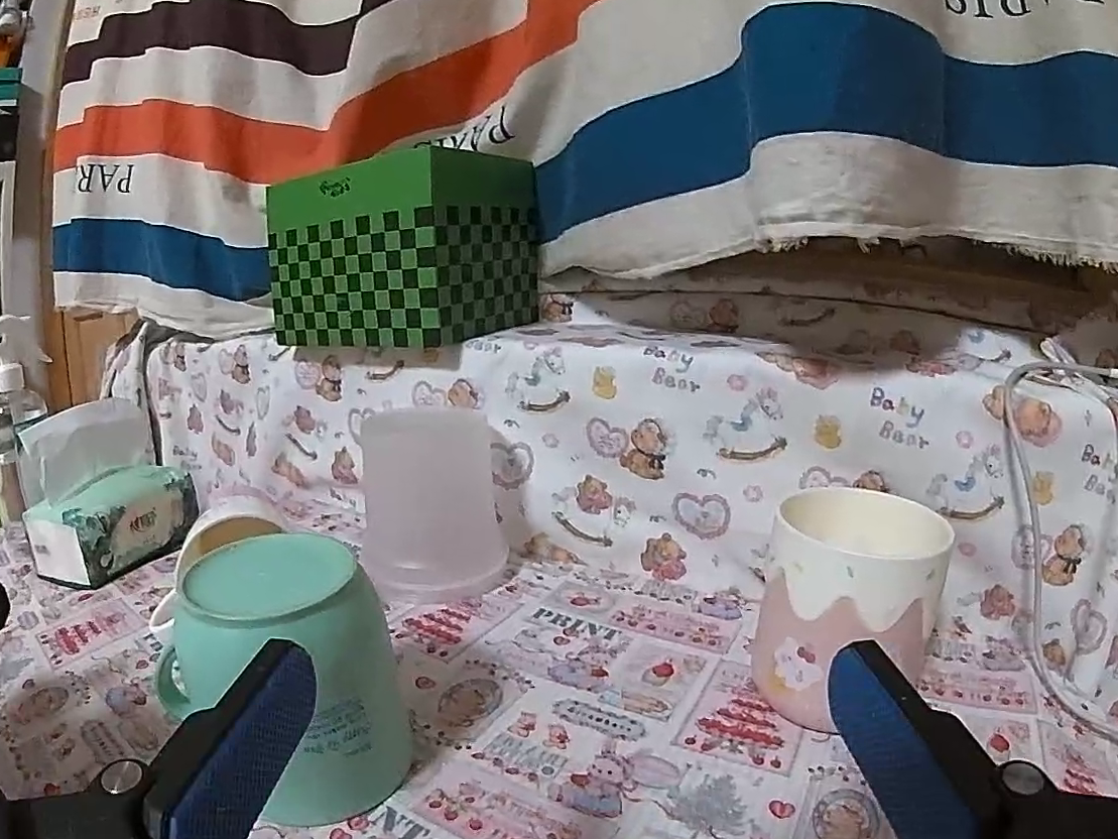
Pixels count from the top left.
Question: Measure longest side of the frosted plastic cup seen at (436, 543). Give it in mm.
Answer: ~121 mm

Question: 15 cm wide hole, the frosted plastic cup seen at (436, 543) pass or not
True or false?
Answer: true

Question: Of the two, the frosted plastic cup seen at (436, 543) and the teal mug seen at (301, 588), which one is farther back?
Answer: the frosted plastic cup

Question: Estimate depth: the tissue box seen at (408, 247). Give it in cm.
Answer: ~37.5 cm

